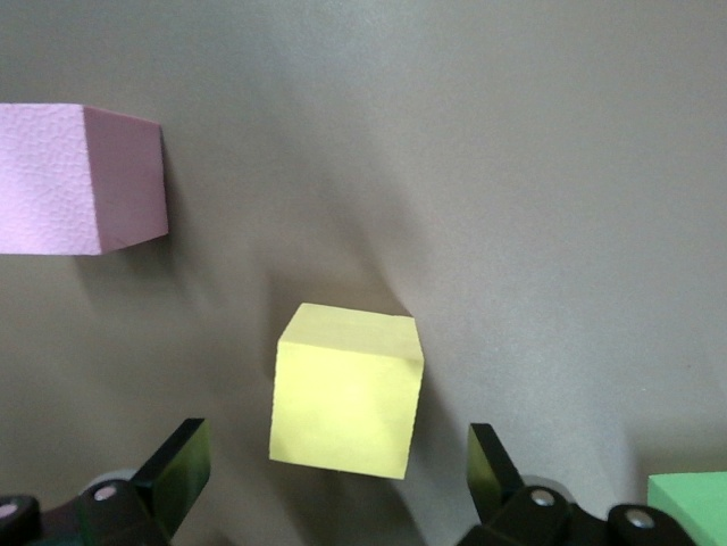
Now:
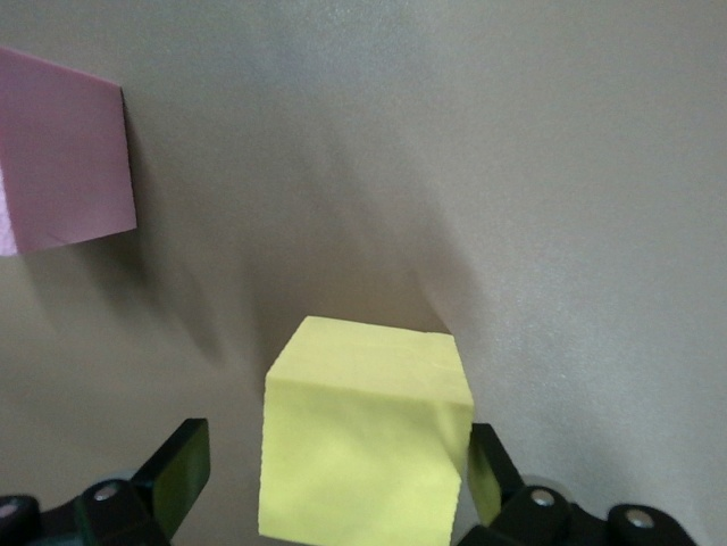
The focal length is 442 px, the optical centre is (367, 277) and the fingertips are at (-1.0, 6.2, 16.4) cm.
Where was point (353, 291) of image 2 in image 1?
[338, 284]
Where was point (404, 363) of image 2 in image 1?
[376, 335]
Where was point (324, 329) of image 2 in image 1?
[316, 311]
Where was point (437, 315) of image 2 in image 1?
[402, 303]
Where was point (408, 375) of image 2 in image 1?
[379, 343]
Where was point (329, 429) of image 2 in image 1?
[323, 378]
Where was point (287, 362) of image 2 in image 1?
[292, 333]
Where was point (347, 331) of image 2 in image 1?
[333, 313]
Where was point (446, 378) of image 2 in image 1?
[406, 344]
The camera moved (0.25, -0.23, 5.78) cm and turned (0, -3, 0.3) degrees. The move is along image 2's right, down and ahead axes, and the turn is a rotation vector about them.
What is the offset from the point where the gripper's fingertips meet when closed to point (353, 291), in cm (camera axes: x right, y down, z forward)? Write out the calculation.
In image 1: (338, 284)
Lens distortion: small
With the camera's turn undone = (338, 284) rotated by (0, 3, -0.3) degrees = (361, 284)
Shift in x = 361 - 353 = 8 px, too small to triangulate
Estimated depth ≈ 18.8 cm
Right of the camera = (x - centre x) * depth / focal length = (353 - 367) * 18.8 / 442 = -0.6 cm
Down from the camera = (y - centre y) * depth / focal length = (291 - 277) * 18.8 / 442 = 0.6 cm
From the fingertips = (right, down, depth) - fingertips = (-0.6, 0.6, 18.8) - (-1.0, 6.2, 16.4) = (0.4, -5.6, 2.4) cm
If I closed now, would that point be between the fingertips? no
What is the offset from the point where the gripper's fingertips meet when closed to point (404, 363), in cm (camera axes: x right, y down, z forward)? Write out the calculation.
In image 1: (376, 335)
Lens distortion: small
With the camera's turn undone = (376, 335) rotated by (0, 3, -0.3) degrees = (400, 335)
Shift in y = 335 - 363 = -28 px
Pixels from centre = 335 - 277 = 58 px
Depth = (focal length * move down - pixels from centre * move ahead) / shift = (442 * (-0.23) - 58 * 5.78) / (-28) = (-101.66 - 335.24) / (-28) = -436.9 / (-28) = 15.6 cm
Right of the camera = (x - centre x) * depth / focal length = (404 - 367) * 15.6 / 442 = 1.3 cm
Down from the camera = (y - centre y) * depth / focal length = (363 - 277) * 15.6 / 442 = 3.0 cm
From the fingertips = (right, down, depth) - fingertips = (1.3, 3.0, 15.6) - (-1.0, 6.2, 16.4) = (2.3, -3.2, -0.8) cm
If I closed now, would that point be between the fingertips? no
